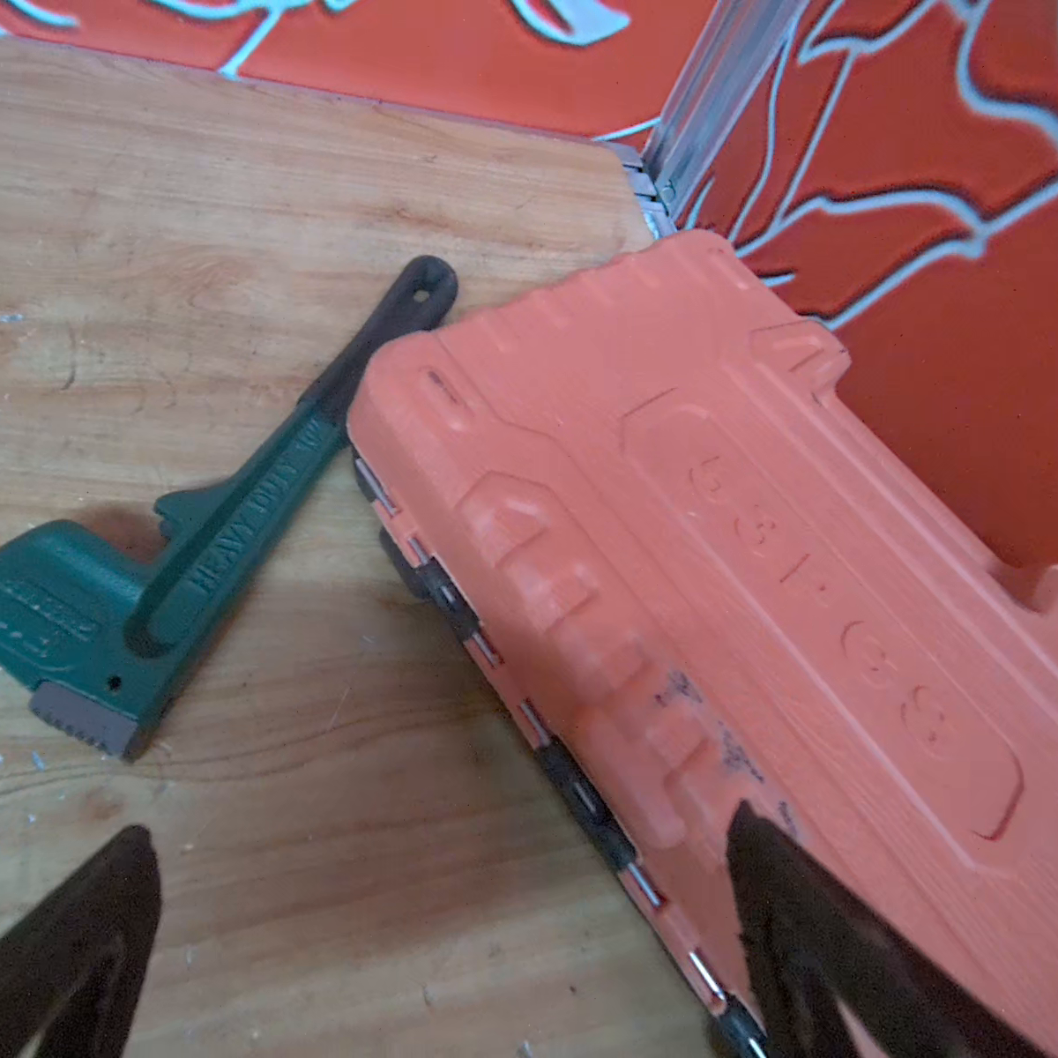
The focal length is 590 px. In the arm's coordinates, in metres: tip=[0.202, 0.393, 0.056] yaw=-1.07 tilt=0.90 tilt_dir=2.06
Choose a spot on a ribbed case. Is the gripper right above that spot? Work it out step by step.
Ribbed case: at (808, 596)
Spot straight below the gripper: (924, 487)
Error right in the picture ≈ -0.001 m
Error up in the picture ≈ -0.011 m
Picture right, in the arm's axes = (cos(yaw), sin(yaw)) = (cos(-1.07), sin(-1.07)) = (0.480, -0.877)
Picture up, in the arm's axes = (-sin(yaw), cos(yaw)) = (0.877, 0.480)
Move = error right × picture right + error up × picture up = -0.001 × (0.480, -0.877) + (-0.011) × (0.877, 0.480) = (-0.010, -0.004) m
Goal = tip + move = (0.202, 0.393) + (-0.010, -0.004) = (0.192, 0.389) m
Length of the move = √((-0.010)² + (-0.004)²) = 0.011 m
Lined up (within 0.02 m)? 0.011 < 0.02, so yes
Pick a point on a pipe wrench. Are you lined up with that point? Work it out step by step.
Pipe wrench: at (130, 585)
Spot straight below the gripper: (924, 487)
Error right in the picture ≈ -0.114 m
Error up in the picture ≈ -0.002 m
Picture right, in the arm's axes = (cos(yaw), sin(yaw)) = (cos(-1.07), sin(-1.07)) = (0.480, -0.877)
Picture up, in the arm's axes = (-sin(yaw), cos(yaw)) = (0.877, 0.480)
Move = error right × picture right + error up × picture up = -0.114 × (0.480, -0.877) + (-0.002) × (0.877, 0.480) = (-0.056, 0.099) m
Goal = tip + move = (0.202, 0.393) + (-0.056, 0.099) = (0.146, 0.492) m
Length of the move = √((-0.056)² + 0.099²) = 0.114 m
Lined up (within 0.02 m)? 0.114 ≥ 0.02, so no
